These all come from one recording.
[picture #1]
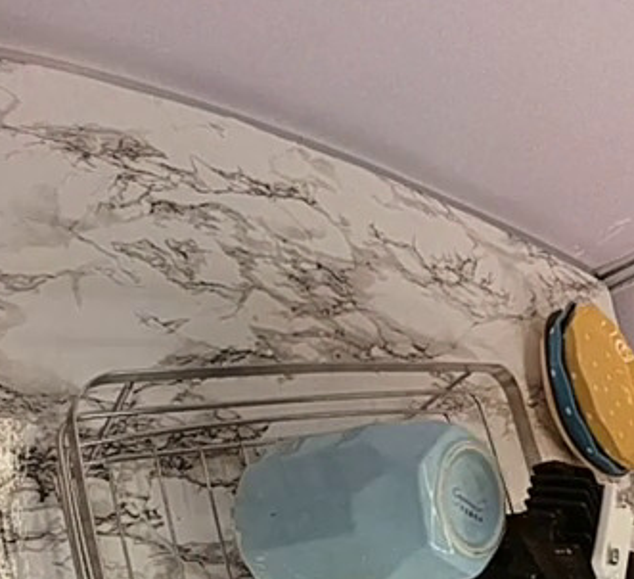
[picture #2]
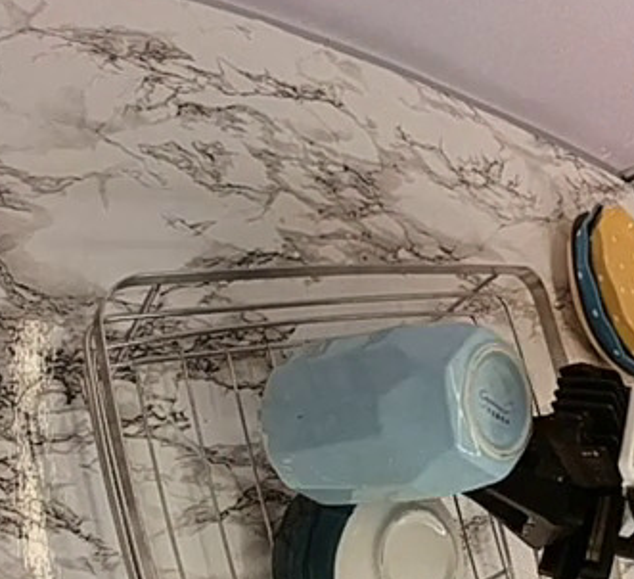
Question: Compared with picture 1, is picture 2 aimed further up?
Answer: no

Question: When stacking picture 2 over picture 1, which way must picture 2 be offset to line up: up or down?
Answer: down

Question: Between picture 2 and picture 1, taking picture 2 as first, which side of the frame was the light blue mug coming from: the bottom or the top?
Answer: the top

